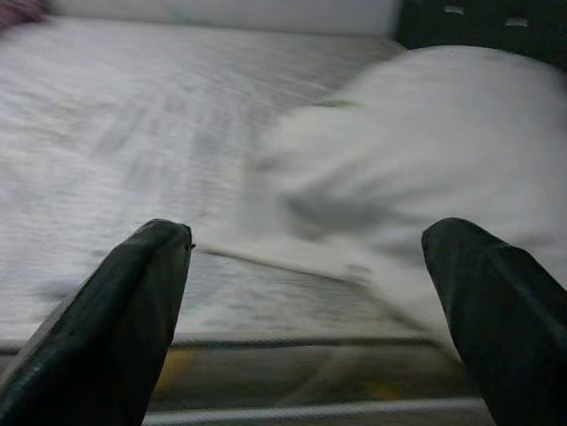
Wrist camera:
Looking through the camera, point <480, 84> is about 0.39 metres away.
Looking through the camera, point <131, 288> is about 0.06 metres away.
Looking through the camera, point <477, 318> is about 0.08 metres away.
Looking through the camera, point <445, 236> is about 0.09 metres away.
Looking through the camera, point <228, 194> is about 0.47 metres away.
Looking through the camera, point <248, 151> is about 0.57 metres away.
